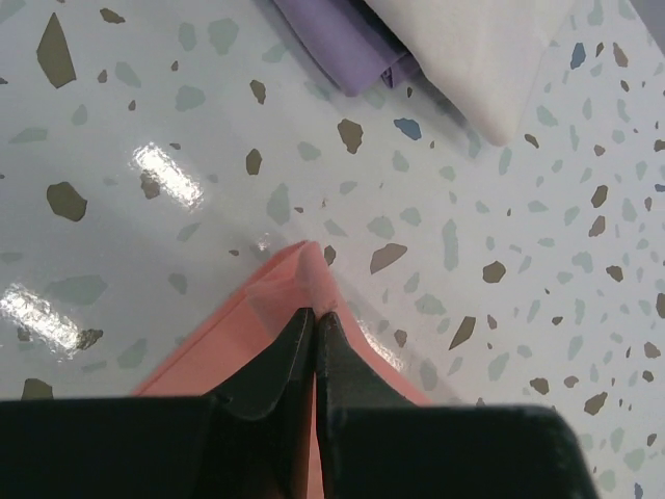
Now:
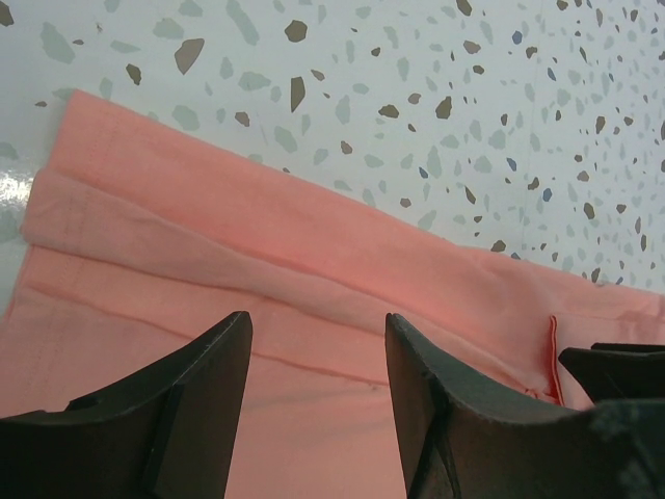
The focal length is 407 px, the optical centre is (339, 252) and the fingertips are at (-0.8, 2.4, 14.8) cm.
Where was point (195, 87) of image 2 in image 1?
[375, 290]
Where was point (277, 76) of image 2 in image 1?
[454, 309]
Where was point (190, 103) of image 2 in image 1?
[361, 303]
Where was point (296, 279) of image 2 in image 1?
out of view
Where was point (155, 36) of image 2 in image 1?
[366, 229]
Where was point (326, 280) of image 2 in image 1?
out of view
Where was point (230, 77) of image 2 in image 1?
[411, 293]
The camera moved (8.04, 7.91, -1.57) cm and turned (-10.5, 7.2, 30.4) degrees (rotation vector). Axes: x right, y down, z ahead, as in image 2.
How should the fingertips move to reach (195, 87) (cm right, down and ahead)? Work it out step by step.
In image 1: (375, 290)
Lens distortion: small
With the camera's turn undone = (375, 290) rotated by (10.5, -7.2, -30.4) degrees = (321, 208)
Shift in x = 321 - 195 = 126 px
Pixels from centre = 321 - 339 = -18 px
Depth = (focal length × move right - pixels from centre × move ahead) / shift = (407 × 8.04 - (-18) × (-1.57)) / 126 = (3272.28 - 28.26) / 126 = 3244.02 / 126 = 25.7 cm
Right of the camera = (x - centre x) × depth / focal length = (195 - 339) × 25.7 / 407 = -9.1 cm
Down from the camera = (y - centre y) × depth / focal length = (87 - 252) × 25.7 / 407 = -10.4 cm
Offset = (right, down, depth) - fingertips = (-9.1, -10.4, 25.7) - (-0.8, 2.4, 14.8) = (-8.3, -12.8, 10.9) cm
If I closed now, would that point be between the fingertips? no
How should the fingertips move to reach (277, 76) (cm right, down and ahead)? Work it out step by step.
In image 1: (454, 309)
Lens distortion: small
With the camera's turn undone = (454, 309) rotated by (10.5, -7.2, -30.4) degrees = (396, 186)
Shift in x = 396 - 277 = 119 px
Pixels from centre = 396 - 339 = 57 px
Depth = (focal length × move right - pixels from centre × move ahead) / shift = (407 × 8.04 - 57 × (-1.57)) / 119 = (3272.28 - (-89.49)) / 119 = 3361.77 / 119 = 28.3 cm
Right of the camera = (x - centre x) × depth / focal length = (277 - 339) × 28.3 / 407 = -4.3 cm
Down from the camera = (y - centre y) × depth / focal length = (76 - 252) × 28.3 / 407 = -12.2 cm
Offset = (right, down, depth) - fingertips = (-4.3, -12.2, 28.3) - (-0.8, 2.4, 14.8) = (-3.5, -14.6, 13.5) cm
If I closed now, would that point be between the fingertips? no
